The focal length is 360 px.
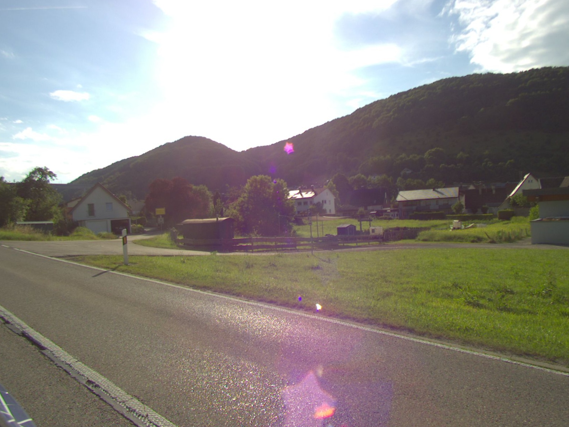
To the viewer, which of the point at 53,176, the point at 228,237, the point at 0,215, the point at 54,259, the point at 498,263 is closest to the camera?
the point at 54,259

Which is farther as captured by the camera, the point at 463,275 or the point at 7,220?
the point at 7,220

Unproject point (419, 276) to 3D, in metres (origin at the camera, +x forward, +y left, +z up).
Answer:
(11.10, -4.17, -1.89)

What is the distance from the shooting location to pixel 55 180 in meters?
45.0

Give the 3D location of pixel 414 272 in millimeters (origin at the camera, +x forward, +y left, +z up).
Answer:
(12109, -4381, -1926)

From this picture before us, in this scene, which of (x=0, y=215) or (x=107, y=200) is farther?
(x=107, y=200)

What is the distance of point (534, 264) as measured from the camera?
15071 mm

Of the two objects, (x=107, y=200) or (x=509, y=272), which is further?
(x=107, y=200)

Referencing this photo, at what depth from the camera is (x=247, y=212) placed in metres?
51.3

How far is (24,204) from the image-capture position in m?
37.9

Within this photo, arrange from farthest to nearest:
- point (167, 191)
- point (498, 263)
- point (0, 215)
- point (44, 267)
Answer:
point (167, 191) → point (0, 215) → point (498, 263) → point (44, 267)

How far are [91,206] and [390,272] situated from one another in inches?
2340

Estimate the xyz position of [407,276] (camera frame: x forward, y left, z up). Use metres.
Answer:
(11.35, -3.88, -1.91)

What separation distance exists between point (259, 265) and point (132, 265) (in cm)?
515

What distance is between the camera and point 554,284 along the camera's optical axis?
29.5 feet

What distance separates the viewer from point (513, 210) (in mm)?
69671

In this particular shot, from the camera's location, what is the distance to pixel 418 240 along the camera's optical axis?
38542 millimetres

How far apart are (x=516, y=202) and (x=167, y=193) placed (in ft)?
242

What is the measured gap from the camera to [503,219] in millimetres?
68793

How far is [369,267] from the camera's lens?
1392 centimetres

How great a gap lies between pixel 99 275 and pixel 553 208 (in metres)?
37.5

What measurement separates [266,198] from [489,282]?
4107cm

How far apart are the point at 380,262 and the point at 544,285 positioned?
7.89 metres
